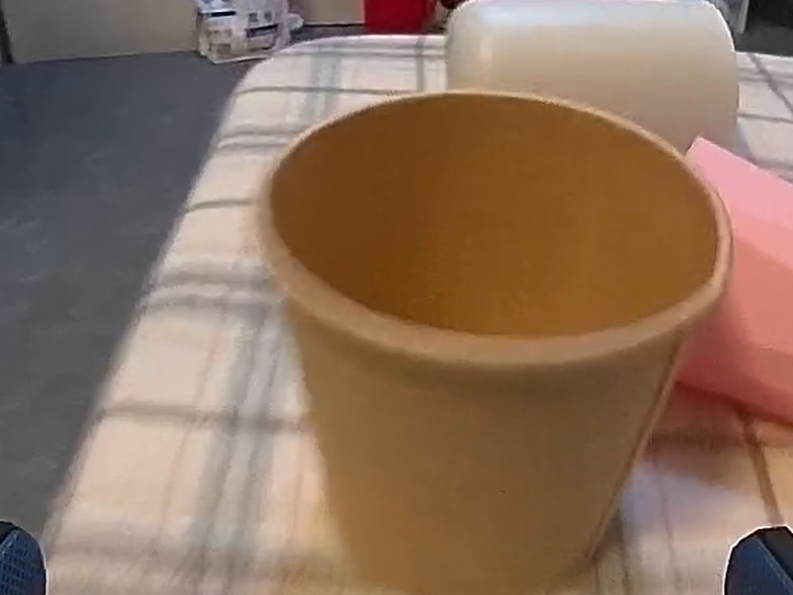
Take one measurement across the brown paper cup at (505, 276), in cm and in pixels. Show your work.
Actual size: about 10.9 cm
Opposite edges: (458, 93), (581, 566)
Size in the image = sqrt((581 - 458)^2 + (566 - 93)^2) = 489 px
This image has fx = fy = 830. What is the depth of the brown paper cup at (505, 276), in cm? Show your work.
Distance = focal length * actual size / size in the image = 830 * 10.9 / 489 = 18.5 cm
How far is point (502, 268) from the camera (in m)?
0.197
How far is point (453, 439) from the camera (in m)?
0.135
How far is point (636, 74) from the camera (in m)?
0.269
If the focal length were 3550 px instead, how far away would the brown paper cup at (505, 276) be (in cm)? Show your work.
Distance = focal length * actual size / size in the image = 3550 * 10.9 / 489 = 79.1 cm
